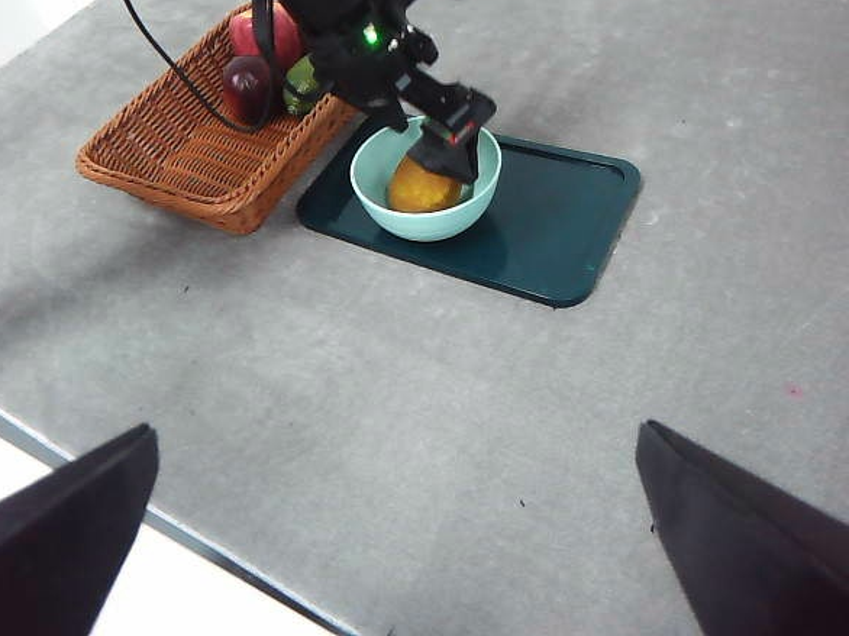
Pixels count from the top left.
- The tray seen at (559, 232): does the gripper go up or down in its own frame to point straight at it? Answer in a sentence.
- In the gripper's own frame, pointing straight at the tray seen at (559, 232) requires the gripper to move down.
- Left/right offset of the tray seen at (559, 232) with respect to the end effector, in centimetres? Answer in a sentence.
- The off-center distance of the tray seen at (559, 232) from the gripper centerline is 13.1cm to the right.
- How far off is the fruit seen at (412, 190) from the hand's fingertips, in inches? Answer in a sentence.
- The fruit seen at (412, 190) sits 16.0in from the gripper's fingertips.
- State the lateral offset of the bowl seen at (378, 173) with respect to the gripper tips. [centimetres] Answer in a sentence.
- In the left-right direction, the bowl seen at (378, 173) is displaced from the claw by 1.5cm to the left.
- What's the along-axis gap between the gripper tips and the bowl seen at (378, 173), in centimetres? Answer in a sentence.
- Counting only the direction the gripper points, the bowl seen at (378, 173) is ahead of the jaw tips by 43.6cm.
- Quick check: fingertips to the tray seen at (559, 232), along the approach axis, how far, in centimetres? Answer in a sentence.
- The gripper's remaining advance to be level with the tray seen at (559, 232) is 40.0cm.
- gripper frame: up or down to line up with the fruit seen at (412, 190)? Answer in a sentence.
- In the tool frame, the vertical direction toward the fruit seen at (412, 190) is down.
